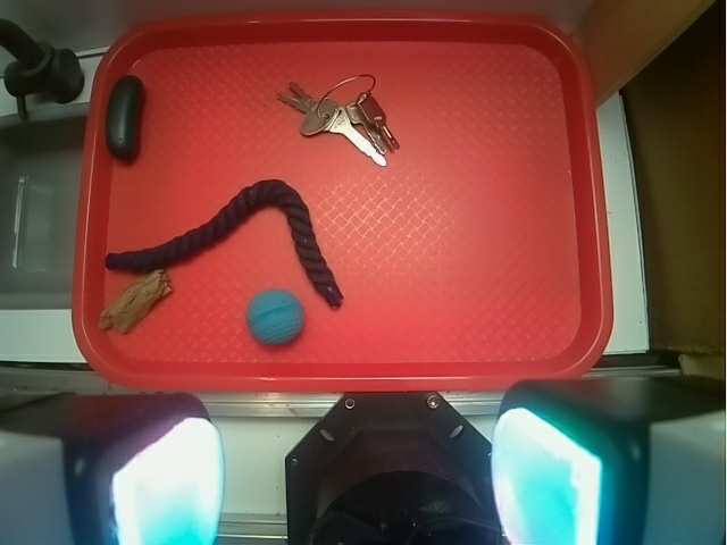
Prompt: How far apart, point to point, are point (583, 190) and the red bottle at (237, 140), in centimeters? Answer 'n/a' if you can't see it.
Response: n/a

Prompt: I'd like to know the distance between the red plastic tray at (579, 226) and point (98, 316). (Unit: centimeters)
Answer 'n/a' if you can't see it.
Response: The real-world distance between the red plastic tray at (579, 226) and point (98, 316) is approximately 38.3 cm.

